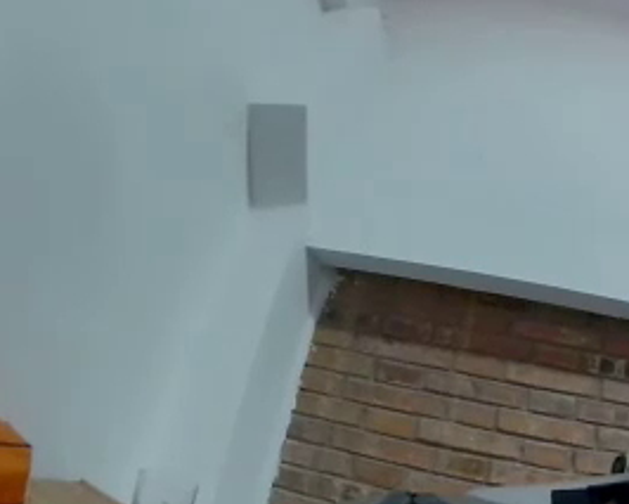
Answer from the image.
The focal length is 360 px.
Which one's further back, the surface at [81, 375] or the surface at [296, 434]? Probably the surface at [296, 434].
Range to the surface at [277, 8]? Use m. Around 0.848 metres.
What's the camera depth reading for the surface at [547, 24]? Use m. I'd say 1.106 metres.
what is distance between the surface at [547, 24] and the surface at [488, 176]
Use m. ~0.882 metres
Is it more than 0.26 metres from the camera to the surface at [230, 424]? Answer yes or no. Yes
